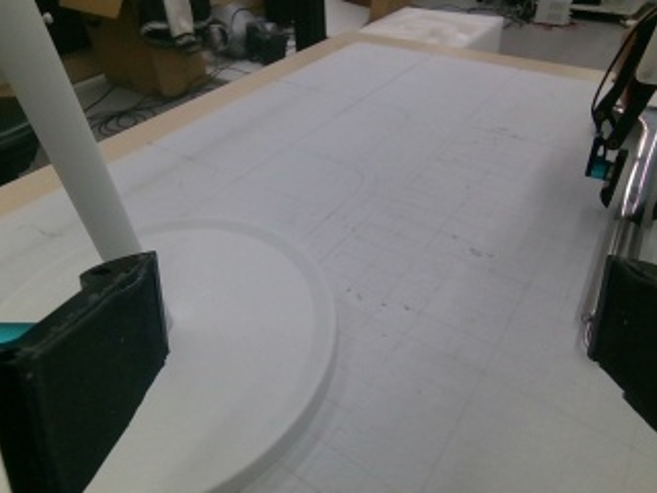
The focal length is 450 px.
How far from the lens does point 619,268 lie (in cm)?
8.4

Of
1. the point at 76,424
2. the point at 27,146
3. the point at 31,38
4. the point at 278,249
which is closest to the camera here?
the point at 76,424

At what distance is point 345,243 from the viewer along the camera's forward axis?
323 millimetres

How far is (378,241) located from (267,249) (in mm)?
80

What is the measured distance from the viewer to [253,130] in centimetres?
47.1

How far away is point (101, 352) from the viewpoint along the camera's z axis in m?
0.070

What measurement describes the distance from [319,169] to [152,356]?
33.0cm

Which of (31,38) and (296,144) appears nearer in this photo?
(31,38)

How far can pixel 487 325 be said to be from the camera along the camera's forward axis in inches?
10.31

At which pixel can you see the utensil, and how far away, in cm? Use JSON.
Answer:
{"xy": [639, 155], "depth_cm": 31.3}

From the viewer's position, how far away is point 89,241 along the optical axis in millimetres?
338

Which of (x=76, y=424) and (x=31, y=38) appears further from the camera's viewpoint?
(x=31, y=38)

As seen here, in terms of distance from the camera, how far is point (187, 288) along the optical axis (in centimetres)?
28.0

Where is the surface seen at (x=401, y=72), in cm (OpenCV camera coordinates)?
(9.7, -23.0, 58.9)

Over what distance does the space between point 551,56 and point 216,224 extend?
2.573 metres

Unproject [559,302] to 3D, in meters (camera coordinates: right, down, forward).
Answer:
(0.143, 0.035, 0.273)

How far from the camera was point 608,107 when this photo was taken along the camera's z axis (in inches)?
11.81

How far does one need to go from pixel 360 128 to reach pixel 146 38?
1.760m
